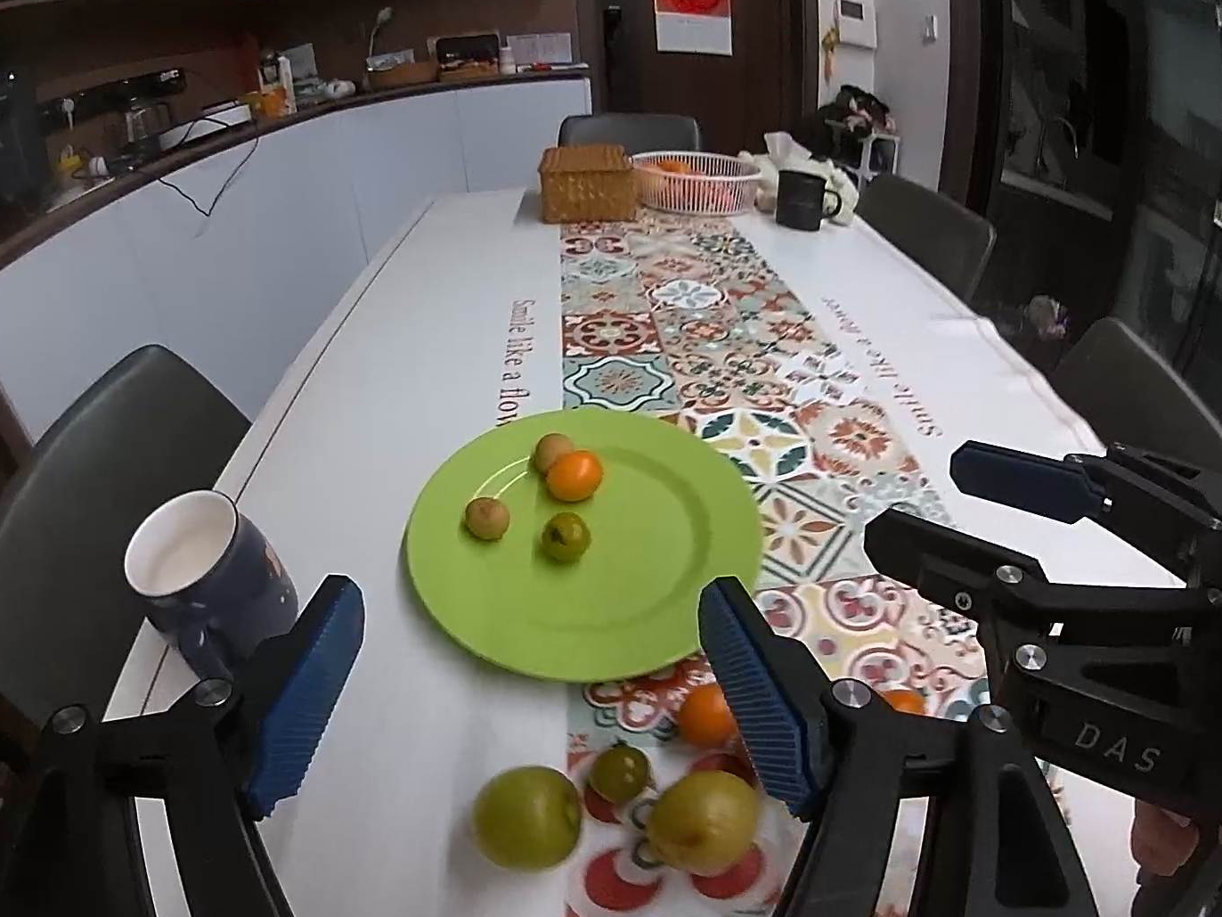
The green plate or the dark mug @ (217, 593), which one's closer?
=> The dark mug
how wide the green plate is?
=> Approximately 21.5cm
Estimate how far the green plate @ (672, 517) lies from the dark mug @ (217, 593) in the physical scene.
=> Approximately 27.5cm
